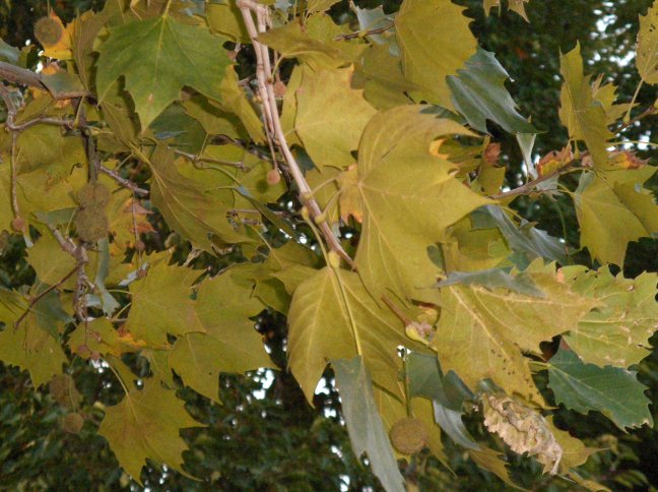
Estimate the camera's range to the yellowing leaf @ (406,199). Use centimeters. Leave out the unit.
89.9
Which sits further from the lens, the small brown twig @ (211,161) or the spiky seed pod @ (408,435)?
small brown twig
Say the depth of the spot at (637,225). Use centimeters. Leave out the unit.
122.5
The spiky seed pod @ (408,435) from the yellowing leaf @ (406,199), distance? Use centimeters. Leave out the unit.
21.9
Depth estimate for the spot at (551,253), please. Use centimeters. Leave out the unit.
119.5
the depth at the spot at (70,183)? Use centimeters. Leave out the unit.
128.1
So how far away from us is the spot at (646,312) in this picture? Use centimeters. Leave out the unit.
113.1
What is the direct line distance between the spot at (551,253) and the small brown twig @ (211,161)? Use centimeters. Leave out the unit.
30.3
